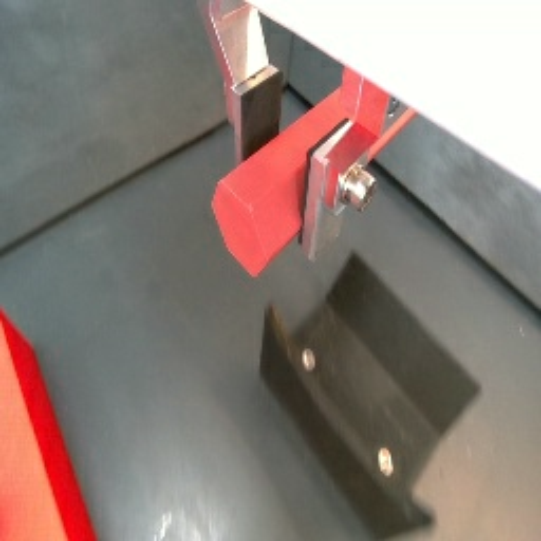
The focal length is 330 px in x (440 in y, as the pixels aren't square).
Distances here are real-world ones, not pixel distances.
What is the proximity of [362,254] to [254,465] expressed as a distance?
0.592 ft

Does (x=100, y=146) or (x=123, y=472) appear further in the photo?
(x=100, y=146)

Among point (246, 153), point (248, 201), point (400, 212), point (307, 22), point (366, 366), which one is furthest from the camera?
point (400, 212)

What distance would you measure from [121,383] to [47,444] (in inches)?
2.41

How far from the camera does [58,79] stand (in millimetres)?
302

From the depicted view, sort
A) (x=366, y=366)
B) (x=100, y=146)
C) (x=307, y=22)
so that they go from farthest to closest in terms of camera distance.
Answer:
(x=100, y=146)
(x=366, y=366)
(x=307, y=22)

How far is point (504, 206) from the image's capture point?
12.38 inches

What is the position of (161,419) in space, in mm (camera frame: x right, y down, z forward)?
(-75, 81, 243)

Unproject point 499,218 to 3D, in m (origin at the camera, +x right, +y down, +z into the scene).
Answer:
(0.227, -0.039, 0.316)

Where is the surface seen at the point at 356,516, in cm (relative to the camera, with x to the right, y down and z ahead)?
(6.2, 12.4, 22.3)

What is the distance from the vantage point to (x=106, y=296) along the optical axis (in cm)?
28.5

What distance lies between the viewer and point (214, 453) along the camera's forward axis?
0.771 ft

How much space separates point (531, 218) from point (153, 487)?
36.4 centimetres

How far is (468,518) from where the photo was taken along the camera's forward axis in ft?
0.744

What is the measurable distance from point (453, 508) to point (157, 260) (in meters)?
0.277

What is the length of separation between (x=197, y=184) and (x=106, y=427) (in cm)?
19.7

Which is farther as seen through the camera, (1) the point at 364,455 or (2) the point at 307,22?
(1) the point at 364,455

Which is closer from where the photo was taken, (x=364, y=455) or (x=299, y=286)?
(x=364, y=455)

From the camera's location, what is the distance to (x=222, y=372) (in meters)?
0.262

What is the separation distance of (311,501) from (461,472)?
0.372 feet

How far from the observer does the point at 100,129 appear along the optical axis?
1.061 ft

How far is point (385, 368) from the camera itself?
0.264 metres

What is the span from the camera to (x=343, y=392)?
0.833 feet
